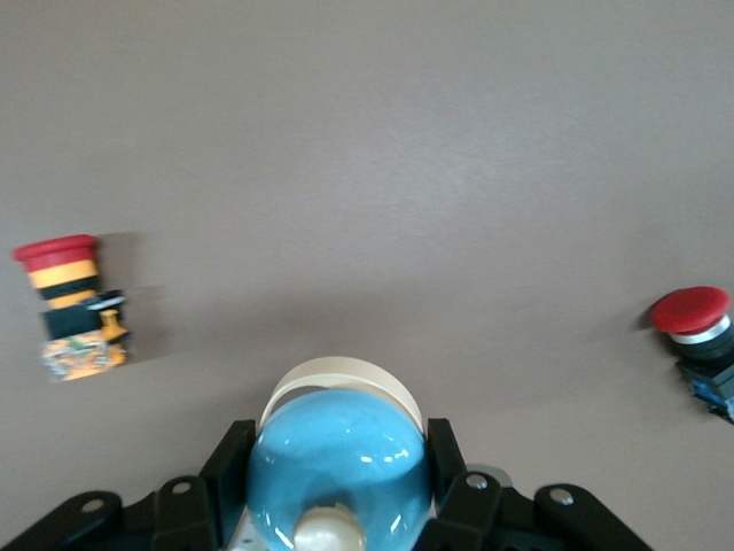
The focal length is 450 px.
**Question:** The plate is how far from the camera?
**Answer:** plate not found

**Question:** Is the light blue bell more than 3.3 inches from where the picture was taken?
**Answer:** yes

